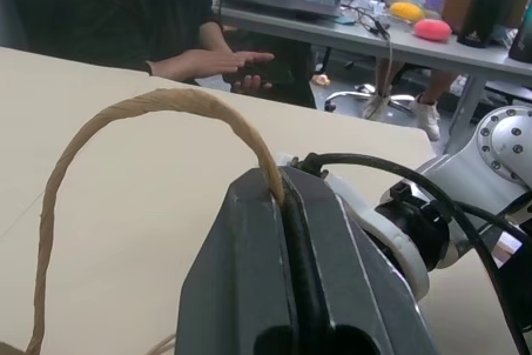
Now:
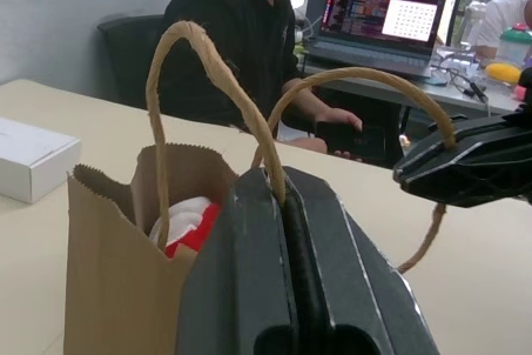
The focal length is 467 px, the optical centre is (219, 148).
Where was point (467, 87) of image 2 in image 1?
[373, 25]
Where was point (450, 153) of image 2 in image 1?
moved
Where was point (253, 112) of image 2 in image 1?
moved
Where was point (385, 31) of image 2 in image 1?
out of view
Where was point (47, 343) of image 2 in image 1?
out of view
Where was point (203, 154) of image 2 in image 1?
moved
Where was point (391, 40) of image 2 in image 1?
out of view
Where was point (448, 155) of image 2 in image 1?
moved
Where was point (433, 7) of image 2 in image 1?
out of view
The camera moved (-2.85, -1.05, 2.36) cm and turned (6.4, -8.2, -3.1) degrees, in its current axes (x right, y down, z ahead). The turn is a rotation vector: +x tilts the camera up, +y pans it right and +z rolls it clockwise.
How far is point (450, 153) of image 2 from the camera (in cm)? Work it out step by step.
In image 1: it moved, so can't triangulate
Estimated depth ~ 18.1 cm
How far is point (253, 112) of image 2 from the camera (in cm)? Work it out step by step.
In image 1: it moved, so can't triangulate
Estimated depth ~ 9.6 cm
